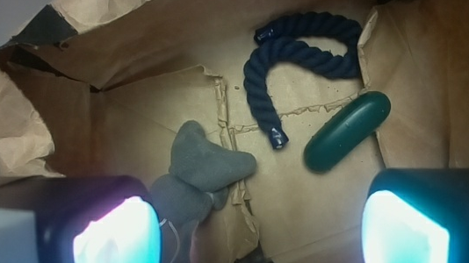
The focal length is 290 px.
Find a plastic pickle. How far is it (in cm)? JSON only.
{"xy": [346, 132], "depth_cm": 19.2}
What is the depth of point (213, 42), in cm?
22.7
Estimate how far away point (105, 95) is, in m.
0.219
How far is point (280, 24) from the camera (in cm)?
21.8
